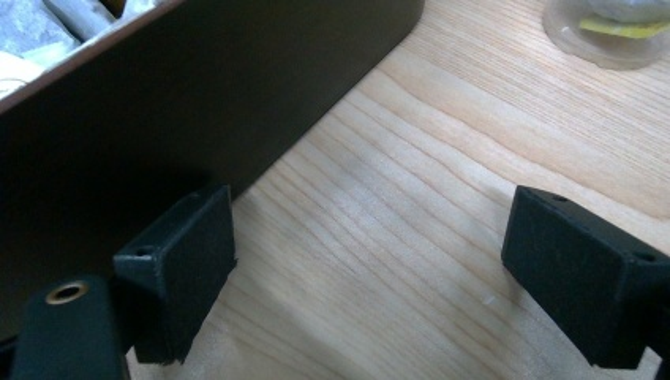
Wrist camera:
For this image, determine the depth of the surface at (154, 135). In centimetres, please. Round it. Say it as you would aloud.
seven centimetres
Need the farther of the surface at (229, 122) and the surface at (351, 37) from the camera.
the surface at (351, 37)
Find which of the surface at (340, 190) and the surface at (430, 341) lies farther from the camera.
the surface at (340, 190)
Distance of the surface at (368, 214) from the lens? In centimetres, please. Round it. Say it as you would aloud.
eleven centimetres
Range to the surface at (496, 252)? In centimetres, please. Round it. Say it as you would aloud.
ten centimetres
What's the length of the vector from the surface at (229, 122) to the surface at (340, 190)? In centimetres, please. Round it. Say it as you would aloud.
four centimetres
